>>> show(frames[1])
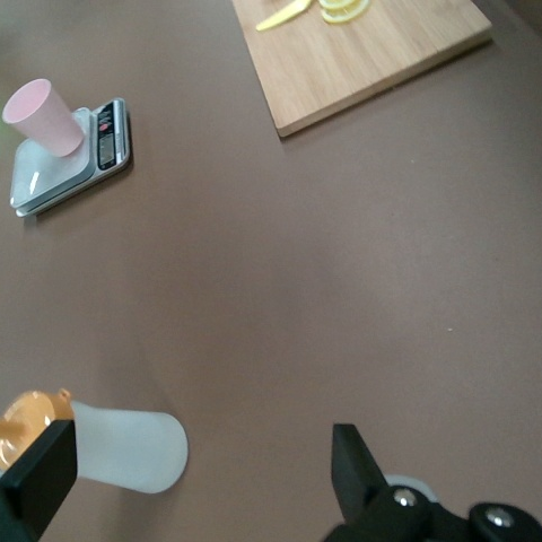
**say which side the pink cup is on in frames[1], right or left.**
left

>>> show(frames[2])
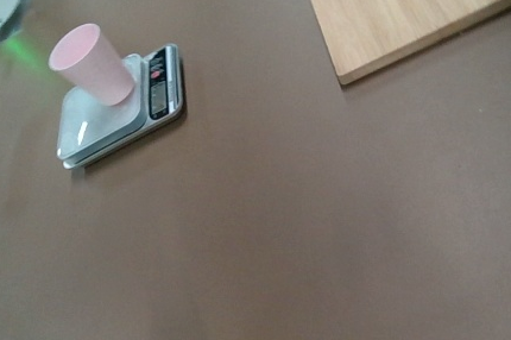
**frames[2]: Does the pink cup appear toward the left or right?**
left

